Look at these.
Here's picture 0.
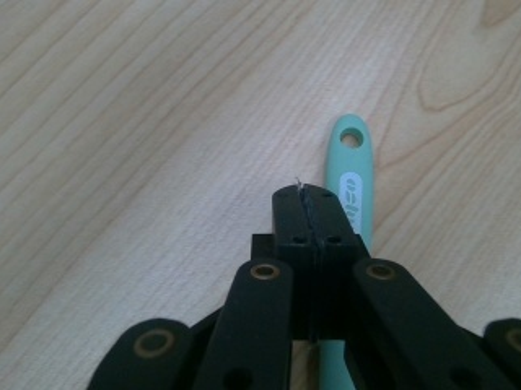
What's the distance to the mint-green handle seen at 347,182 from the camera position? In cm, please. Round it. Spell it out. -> Ten centimetres.
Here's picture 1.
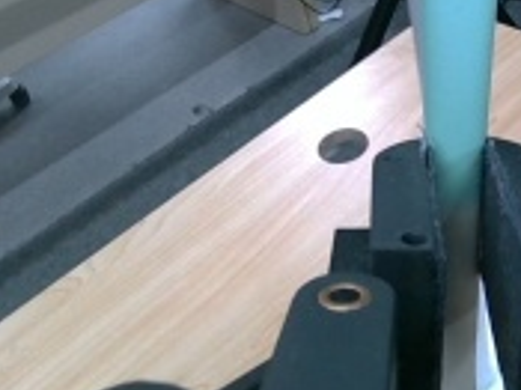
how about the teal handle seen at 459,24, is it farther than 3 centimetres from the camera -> Yes.
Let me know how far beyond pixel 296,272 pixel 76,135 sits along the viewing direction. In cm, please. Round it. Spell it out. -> One hundred twenty-seven centimetres.
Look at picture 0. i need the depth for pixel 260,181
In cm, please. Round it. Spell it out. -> Twelve centimetres.
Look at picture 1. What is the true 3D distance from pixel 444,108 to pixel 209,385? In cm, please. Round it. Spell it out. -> Forty-two centimetres.
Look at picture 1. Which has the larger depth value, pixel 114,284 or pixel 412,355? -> Pixel 114,284.
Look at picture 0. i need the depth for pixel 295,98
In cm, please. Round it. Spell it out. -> Thirteen centimetres.
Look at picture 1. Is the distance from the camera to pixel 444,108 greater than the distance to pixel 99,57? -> No.
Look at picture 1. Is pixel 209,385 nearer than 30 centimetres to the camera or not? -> No.
